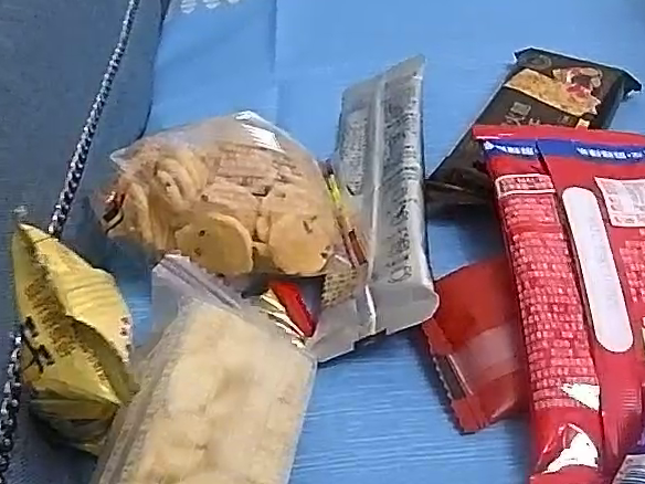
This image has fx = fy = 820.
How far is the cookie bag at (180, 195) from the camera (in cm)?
26.5
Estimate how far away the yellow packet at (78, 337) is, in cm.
15.9
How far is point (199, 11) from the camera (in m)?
0.446
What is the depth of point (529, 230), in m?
0.228
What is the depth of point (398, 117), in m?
0.296
